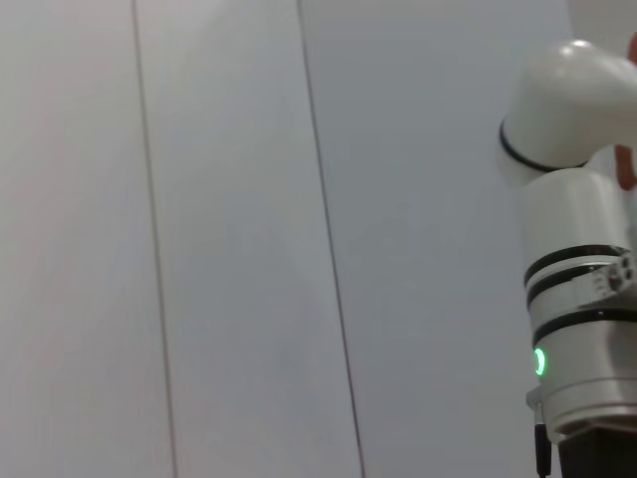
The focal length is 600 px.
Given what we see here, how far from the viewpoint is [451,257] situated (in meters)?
0.793

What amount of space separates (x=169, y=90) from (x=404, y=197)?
0.363m

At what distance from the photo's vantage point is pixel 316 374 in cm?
73.6

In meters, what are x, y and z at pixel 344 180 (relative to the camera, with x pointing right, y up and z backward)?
(0.047, 0.086, -0.852)

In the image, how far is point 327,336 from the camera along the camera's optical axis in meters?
0.786

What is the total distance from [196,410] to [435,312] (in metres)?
0.368

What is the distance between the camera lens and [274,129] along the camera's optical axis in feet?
2.519

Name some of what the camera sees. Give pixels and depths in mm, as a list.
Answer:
- pale panelled wall (229, 239): 630 mm

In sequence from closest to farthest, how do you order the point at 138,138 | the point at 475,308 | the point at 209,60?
the point at 138,138 < the point at 209,60 < the point at 475,308

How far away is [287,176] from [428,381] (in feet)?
1.044

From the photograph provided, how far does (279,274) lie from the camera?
2.315 ft

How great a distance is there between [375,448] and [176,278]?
1.287ft

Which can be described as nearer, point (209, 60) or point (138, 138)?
point (138, 138)

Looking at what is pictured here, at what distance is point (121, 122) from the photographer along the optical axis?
0.519m

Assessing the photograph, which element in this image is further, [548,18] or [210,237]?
[548,18]

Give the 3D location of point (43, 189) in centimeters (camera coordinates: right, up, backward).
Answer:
(-18.9, 3.7, -43.0)

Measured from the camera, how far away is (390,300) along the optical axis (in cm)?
80.7

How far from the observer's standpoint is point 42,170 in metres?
0.433
